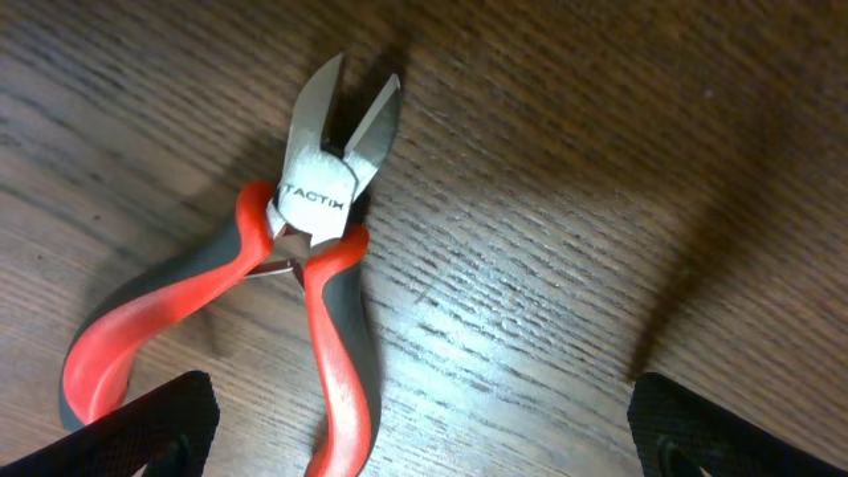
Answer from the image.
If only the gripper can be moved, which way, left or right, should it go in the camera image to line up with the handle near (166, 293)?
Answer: left
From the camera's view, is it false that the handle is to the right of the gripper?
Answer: yes
